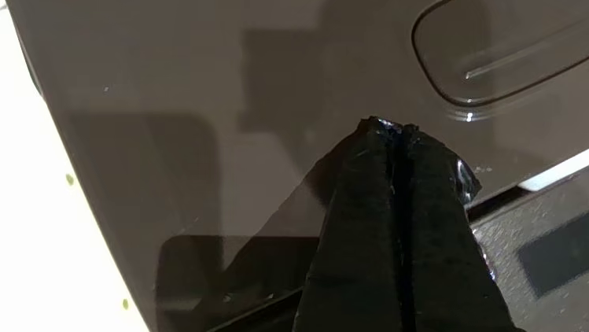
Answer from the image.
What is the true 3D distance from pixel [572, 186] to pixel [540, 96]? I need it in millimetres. 29 mm
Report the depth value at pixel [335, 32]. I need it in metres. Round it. 0.16 m
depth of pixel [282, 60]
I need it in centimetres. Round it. 15 cm
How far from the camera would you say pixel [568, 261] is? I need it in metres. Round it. 0.14 m
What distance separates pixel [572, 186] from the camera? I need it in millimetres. 148 mm
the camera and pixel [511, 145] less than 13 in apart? yes
